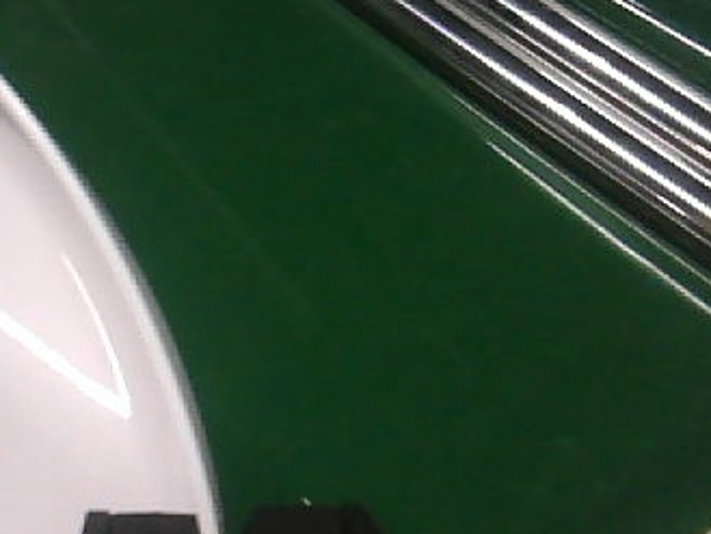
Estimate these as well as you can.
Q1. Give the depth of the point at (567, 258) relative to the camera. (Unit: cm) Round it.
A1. about 47 centimeters

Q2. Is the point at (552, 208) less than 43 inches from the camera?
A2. yes

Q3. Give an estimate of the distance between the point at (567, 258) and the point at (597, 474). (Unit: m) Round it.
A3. about 0.10 meters

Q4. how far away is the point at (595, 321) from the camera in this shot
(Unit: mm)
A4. about 454 millimeters

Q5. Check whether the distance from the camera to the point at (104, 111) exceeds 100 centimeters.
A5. no

